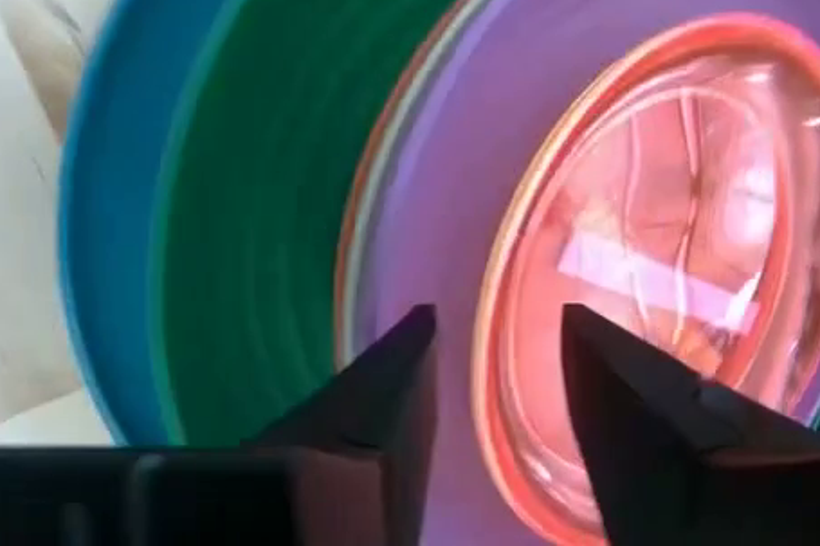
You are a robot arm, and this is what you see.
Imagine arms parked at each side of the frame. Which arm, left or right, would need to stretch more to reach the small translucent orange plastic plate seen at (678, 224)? Left.
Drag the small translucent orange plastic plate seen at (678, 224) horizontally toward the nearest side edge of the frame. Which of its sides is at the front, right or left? Right.
